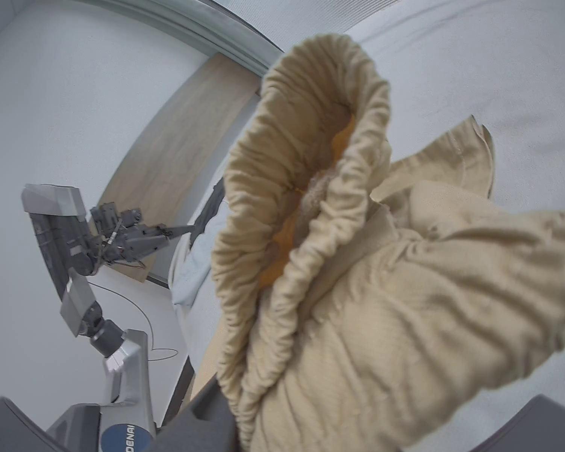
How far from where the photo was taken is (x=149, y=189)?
0.860m

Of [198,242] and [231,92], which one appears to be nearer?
[198,242]

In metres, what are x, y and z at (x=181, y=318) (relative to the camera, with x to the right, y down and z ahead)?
(-0.281, 0.253, 0.461)

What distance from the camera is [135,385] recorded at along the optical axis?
228 mm

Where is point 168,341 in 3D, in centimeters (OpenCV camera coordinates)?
(-67.8, 68.2, 92.9)

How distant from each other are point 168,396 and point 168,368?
0.249m

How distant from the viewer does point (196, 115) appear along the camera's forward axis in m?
0.994

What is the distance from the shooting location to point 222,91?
1.077 meters

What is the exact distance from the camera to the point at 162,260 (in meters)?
0.920

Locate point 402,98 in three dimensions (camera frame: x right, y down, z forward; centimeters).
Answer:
(16.0, -17.2, 21.5)

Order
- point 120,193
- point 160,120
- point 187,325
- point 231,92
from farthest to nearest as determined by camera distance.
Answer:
point 231,92
point 160,120
point 120,193
point 187,325

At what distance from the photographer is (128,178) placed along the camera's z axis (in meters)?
0.805

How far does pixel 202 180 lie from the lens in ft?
3.343

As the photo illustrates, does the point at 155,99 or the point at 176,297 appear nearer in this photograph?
the point at 176,297

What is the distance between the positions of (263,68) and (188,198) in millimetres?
998

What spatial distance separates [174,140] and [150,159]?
168 mm

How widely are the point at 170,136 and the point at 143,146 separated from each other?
6.13 inches

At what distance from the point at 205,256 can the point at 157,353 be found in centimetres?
98.2

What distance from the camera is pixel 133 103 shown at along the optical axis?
84.7cm

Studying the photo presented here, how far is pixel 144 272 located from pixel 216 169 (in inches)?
26.55

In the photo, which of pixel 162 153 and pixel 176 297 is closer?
pixel 176 297

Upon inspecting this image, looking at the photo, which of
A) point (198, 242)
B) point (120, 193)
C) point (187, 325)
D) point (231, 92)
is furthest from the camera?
point (231, 92)

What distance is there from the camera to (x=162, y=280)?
889 mm
